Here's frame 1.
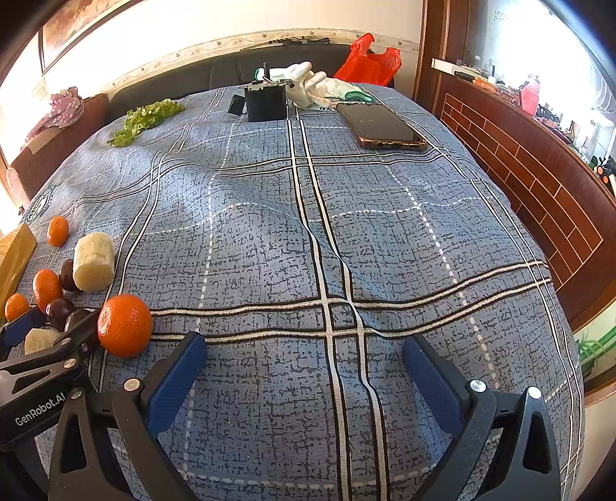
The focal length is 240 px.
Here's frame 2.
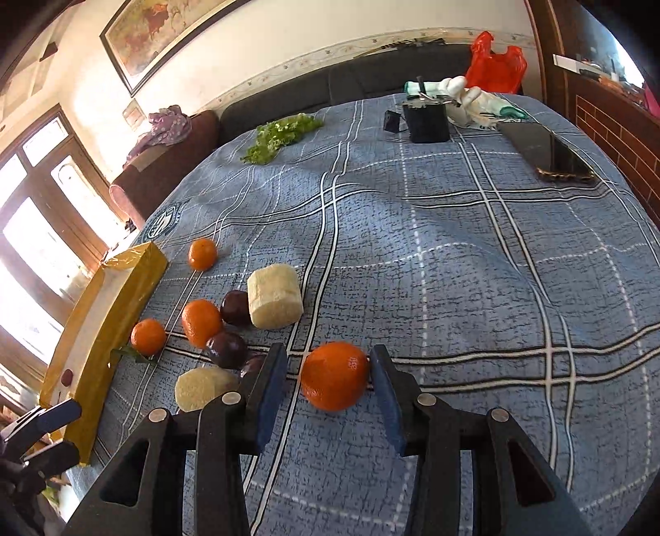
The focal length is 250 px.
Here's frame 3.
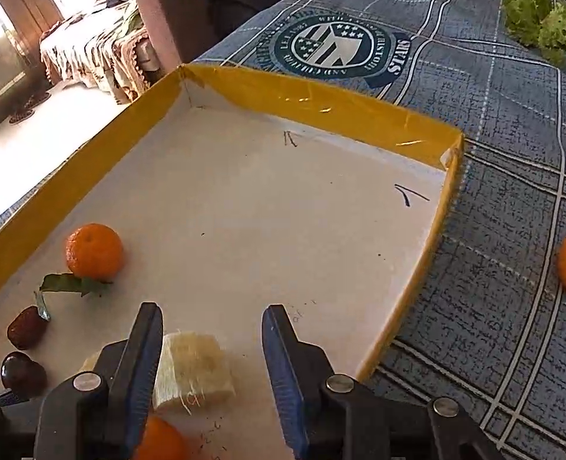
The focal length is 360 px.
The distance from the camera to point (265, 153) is 25.2 centimeters.
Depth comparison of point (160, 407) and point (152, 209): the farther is point (152, 209).
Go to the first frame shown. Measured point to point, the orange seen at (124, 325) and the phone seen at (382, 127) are 29.2 centimeters apart.
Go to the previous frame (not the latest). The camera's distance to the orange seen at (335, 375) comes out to 11.0 centimeters.
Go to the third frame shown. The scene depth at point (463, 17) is 32.6 centimeters.
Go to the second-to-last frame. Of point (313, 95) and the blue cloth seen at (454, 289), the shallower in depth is the blue cloth seen at (454, 289).
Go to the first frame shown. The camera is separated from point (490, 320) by 9.6 centimeters.
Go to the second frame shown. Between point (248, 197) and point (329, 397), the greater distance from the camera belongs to point (248, 197).
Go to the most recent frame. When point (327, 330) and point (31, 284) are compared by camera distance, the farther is point (31, 284).
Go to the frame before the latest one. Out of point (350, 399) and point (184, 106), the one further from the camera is point (184, 106).
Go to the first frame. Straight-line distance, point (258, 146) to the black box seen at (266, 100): 9.7 centimeters.
